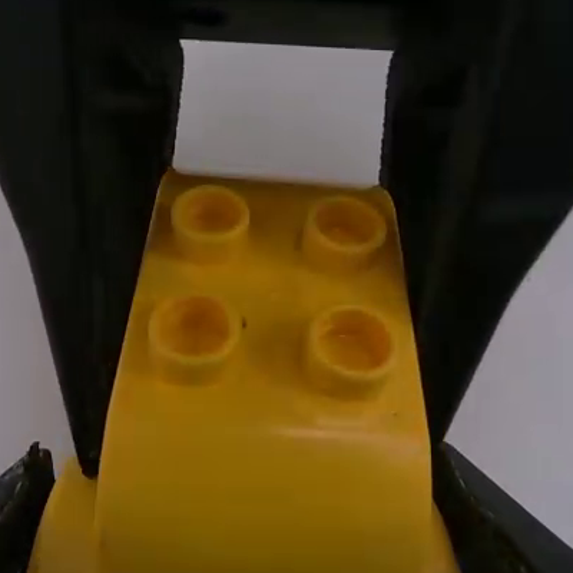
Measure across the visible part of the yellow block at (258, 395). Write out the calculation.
Real span ≈ 3.3 cm
Endpoints: (113, 395), (420, 395)
Span in the image = 420 - 113 = 307 px
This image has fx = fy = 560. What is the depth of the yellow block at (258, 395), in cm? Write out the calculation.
Distance = focal length · real span / span in the image = 560 · 3.3 / 307 = 6.0 cm
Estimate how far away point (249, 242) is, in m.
0.07
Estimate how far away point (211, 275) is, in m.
0.07
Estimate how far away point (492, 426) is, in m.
0.12
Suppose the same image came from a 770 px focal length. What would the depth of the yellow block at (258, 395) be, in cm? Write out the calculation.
Distance = focal length · real span / span in the image = 770 · 3.3 / 307 = 8.3 cm
